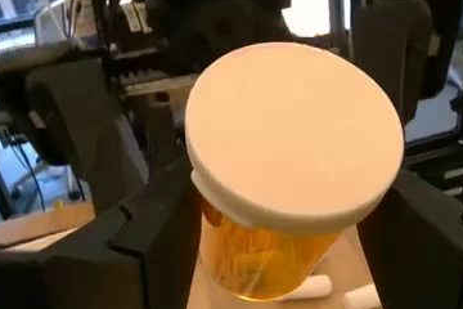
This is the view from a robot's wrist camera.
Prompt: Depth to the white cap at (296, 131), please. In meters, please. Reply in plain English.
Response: Looking through the camera, the white cap at (296, 131) is about 0.086 m away.

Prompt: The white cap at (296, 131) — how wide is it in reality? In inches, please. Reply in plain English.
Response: Edge to edge, the white cap at (296, 131) spans 1.8 in.

